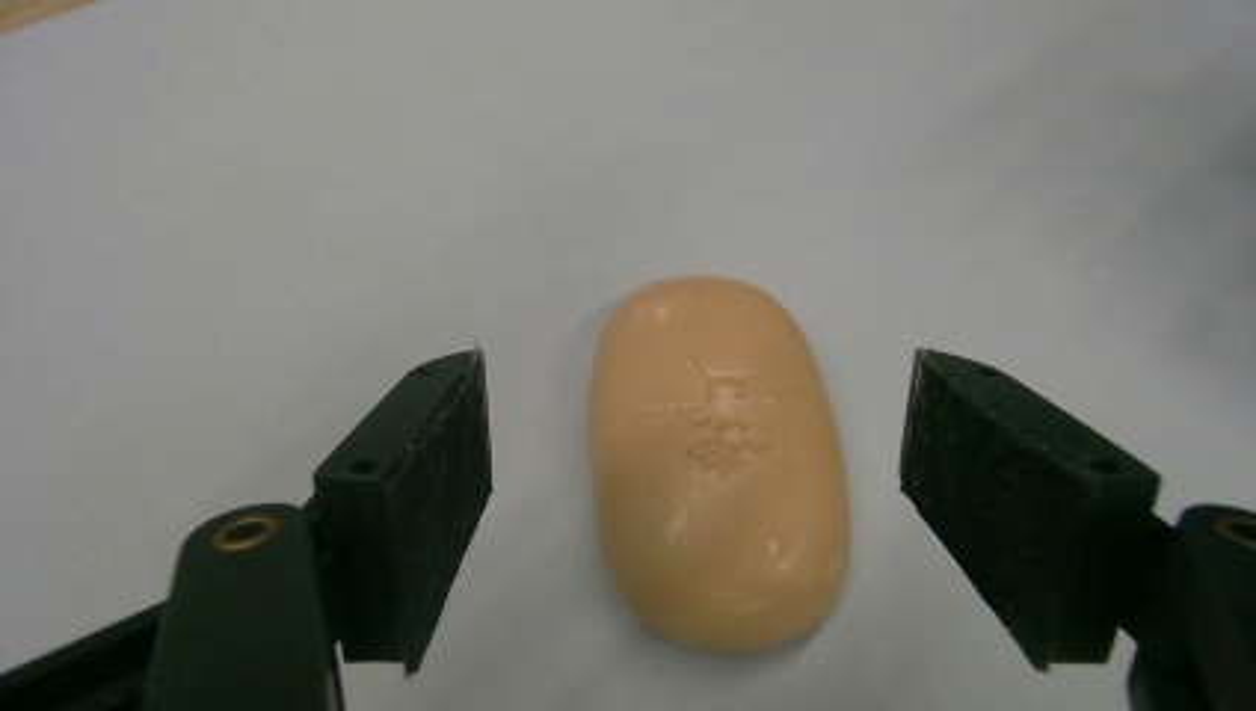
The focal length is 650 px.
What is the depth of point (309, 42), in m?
0.26
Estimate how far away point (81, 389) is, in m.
0.17
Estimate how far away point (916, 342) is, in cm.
18.5
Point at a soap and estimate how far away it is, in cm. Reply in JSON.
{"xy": [718, 445], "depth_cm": 14.1}
